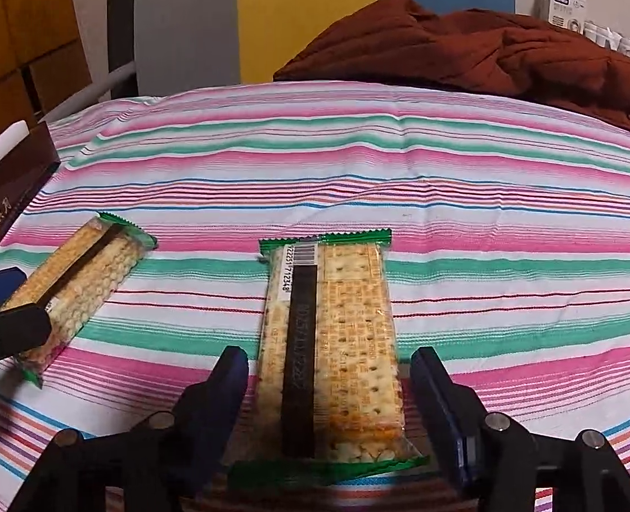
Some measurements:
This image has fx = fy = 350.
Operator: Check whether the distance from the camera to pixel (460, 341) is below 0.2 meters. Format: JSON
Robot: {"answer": true}
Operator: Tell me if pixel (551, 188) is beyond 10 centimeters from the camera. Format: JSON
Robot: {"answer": true}
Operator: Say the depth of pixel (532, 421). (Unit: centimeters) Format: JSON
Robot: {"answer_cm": 10.1}
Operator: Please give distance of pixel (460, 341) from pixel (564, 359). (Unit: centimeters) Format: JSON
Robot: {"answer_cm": 5.1}
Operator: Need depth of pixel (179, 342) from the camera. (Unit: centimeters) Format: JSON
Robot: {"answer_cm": 13.8}
